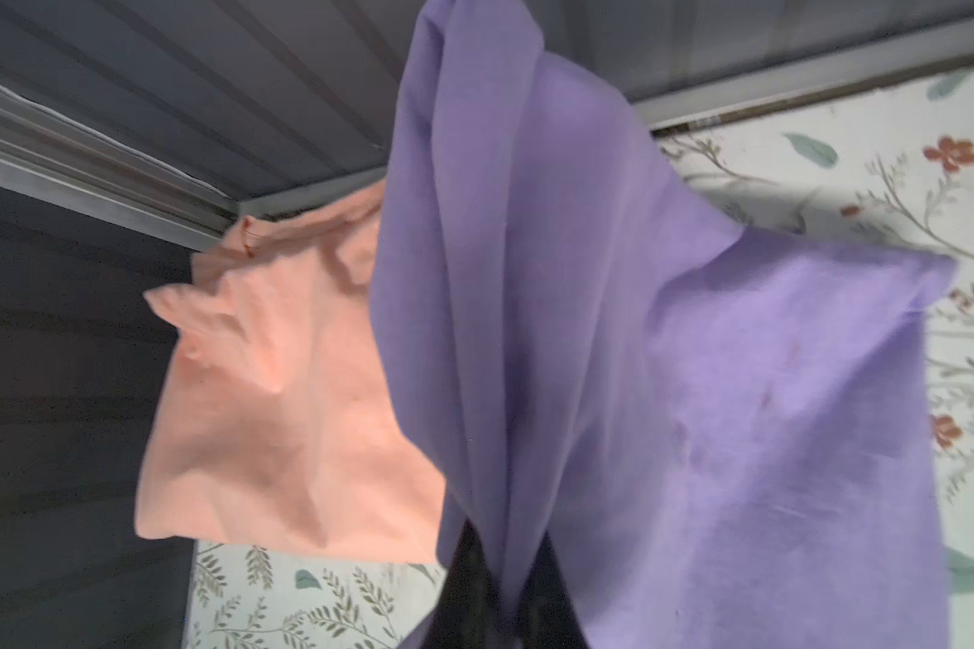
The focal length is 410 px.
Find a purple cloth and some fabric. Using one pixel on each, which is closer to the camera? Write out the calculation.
Purple cloth: at (741, 475), depth ≈ 18.5 cm
Fabric: at (281, 463), depth ≈ 26.1 cm
Comparison: 18.5 < 26.1
Answer: purple cloth
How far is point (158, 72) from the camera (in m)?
0.25
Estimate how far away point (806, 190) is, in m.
0.22
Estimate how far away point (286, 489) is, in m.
0.25
